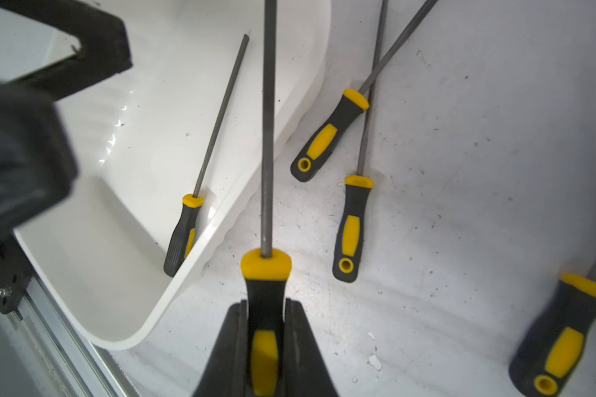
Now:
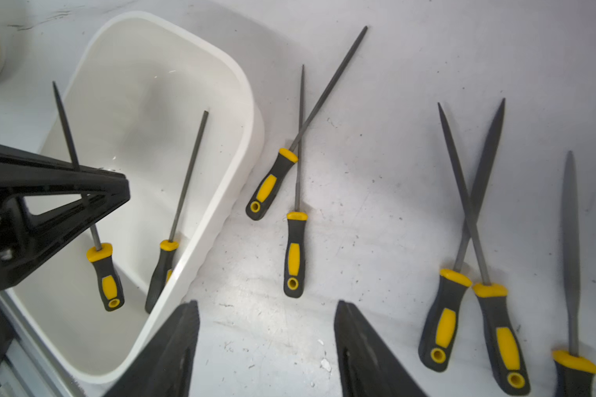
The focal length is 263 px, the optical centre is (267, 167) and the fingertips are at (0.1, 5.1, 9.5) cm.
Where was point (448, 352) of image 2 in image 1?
[562, 383]
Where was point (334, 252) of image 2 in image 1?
[403, 233]
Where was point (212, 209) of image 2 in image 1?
[255, 162]
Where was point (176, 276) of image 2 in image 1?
[205, 239]
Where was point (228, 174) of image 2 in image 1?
[278, 117]
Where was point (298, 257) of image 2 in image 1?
[357, 234]
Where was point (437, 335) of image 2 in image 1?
[548, 359]
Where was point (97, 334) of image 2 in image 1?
[113, 292]
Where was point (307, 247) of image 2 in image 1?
[367, 222]
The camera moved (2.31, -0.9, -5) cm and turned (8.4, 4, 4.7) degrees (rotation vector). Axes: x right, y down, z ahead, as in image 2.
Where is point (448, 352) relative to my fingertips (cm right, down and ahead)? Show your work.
In image 1: (562, 383)
Lens distortion: small
Without the rotation = (562, 383) rotated by (-8.4, -4, -4.7) degrees = (577, 408)
Disparity in x = 577 - 448 = 129 px
Pixels from centre = 577 - 267 = 310 px
Depth = (focal length * move right - pixels from centre * move ahead) / disparity = (263 * 2.31 - 310 * (-5)) / 129 = (607.53 - (-1550)) / 129 = 2157.53 / 129 = 16.7 cm
Right of the camera ~ 11.5 cm
Down from the camera ~ 11.0 cm
Offset = (right, down, depth) - fingertips = (11.5, 11.0, 16.7) - (0.1, 5.1, 9.5) = (11.4, 5.9, 7.2) cm
If I closed now, would that point be between the fingertips? no
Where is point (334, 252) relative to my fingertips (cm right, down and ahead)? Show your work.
In image 1: (403, 233)
Lens distortion: small
Without the rotation = (403, 233) rotated by (-8.4, -4, -4.7) degrees = (393, 262)
Disparity in x = 393 - 334 = 59 px
Pixels from centre = 393 - 267 = 126 px
Depth = (focal length * move right - pixels from centre * move ahead) / disparity = (263 * 2.31 - 126 * (-5)) / 59 = (607.53 - (-630)) / 59 = 1237.53 / 59 = 21.0 cm
Right of the camera ~ 5.3 cm
Down from the camera ~ 6.3 cm
Offset = (right, down, depth) - fingertips = (5.3, 6.3, 21.0) - (0.1, 5.1, 9.5) = (5.2, 1.2, 11.5) cm
If I closed now, would that point be between the fingertips? no
